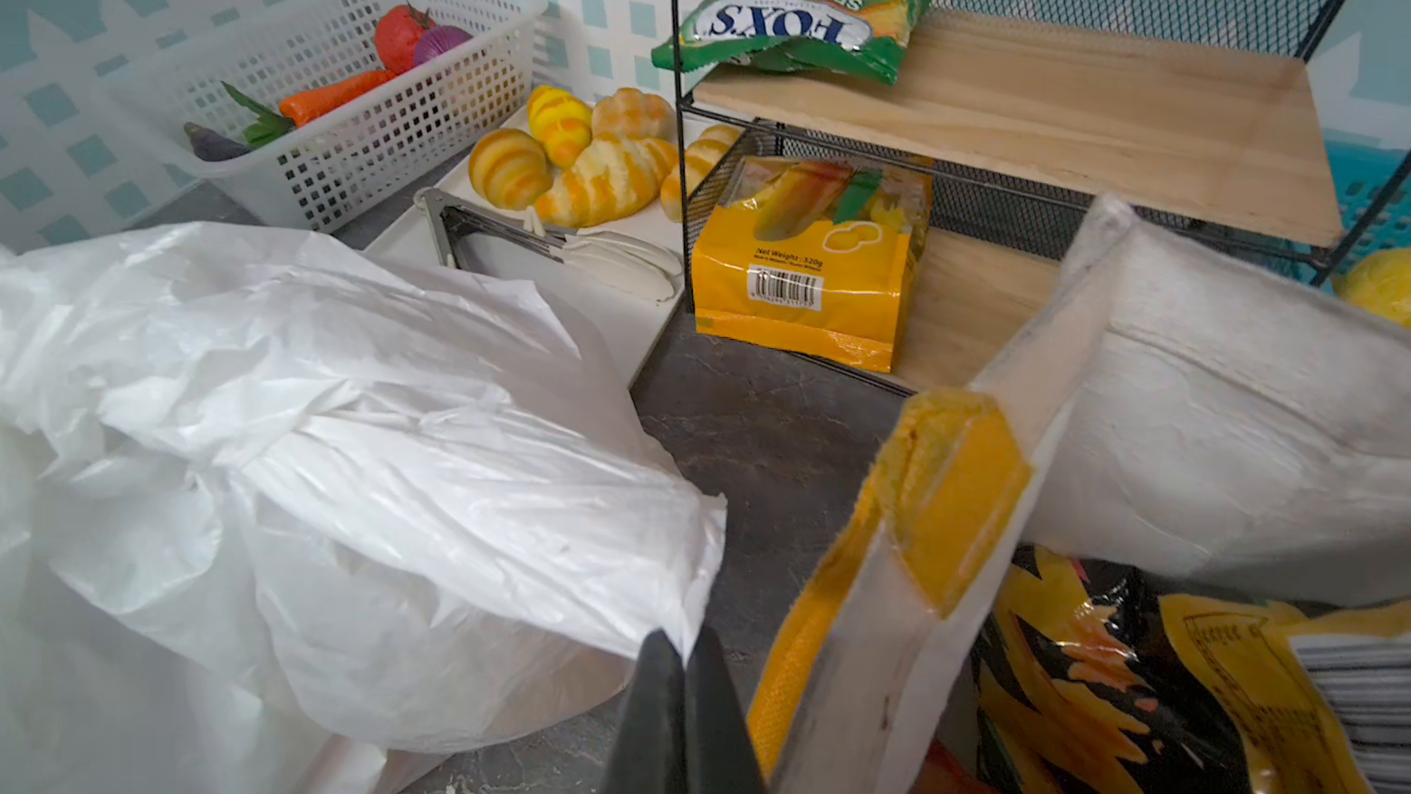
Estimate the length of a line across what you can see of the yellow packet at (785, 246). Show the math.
True size ≈ 13.4 cm
Edge pixels: (703, 228), (914, 276)
Apparent size = √((914 − 703)² + (276 − 228)²) = 216 px
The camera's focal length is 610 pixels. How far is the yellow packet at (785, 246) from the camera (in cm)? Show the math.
Depth = focal length × true size ÷ apparent size = 610 × 13.4 ÷ 216 = 37.8 cm
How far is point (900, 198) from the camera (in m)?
0.387
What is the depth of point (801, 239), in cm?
38.3
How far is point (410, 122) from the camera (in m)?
0.543
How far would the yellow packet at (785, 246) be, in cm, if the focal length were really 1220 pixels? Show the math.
Depth = focal length × true size ÷ apparent size = 1220 × 13.4 ÷ 216 = 75.7 cm
